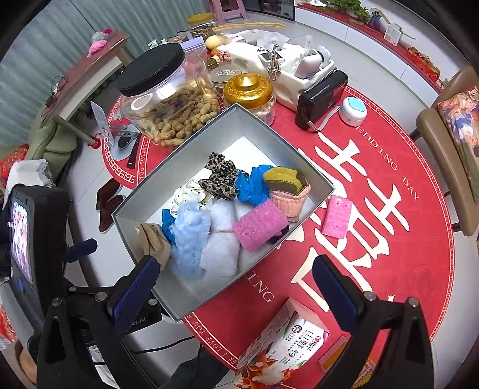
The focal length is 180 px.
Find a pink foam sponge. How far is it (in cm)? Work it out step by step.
Location: (265, 222)
Edges: (238, 239), (281, 211)
Apparent size = sqrt((281 - 238)^2 + (239 - 211)^2) = 51 px
Physical size: about 7.0 cm
Distance from the camera = focal length * physical size / apparent size = 180 * 7.0 / 51 = 24.7 cm
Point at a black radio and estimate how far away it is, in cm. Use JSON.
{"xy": [315, 101], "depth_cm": 26.2}
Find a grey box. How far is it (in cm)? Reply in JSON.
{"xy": [180, 296], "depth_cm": 27.1}
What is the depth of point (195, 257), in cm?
26.7
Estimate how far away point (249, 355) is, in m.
0.22
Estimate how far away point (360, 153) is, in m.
0.31
